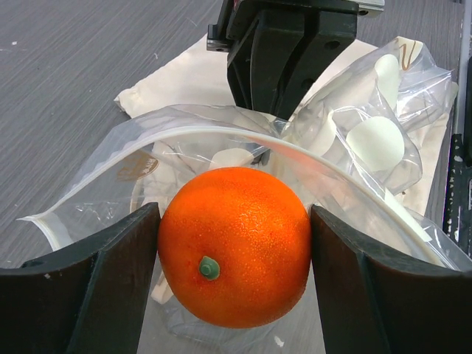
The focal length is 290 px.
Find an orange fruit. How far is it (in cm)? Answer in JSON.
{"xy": [234, 235], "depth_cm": 11.2}
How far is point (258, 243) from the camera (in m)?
0.11
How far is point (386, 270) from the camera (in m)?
0.07
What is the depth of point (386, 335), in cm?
7.1
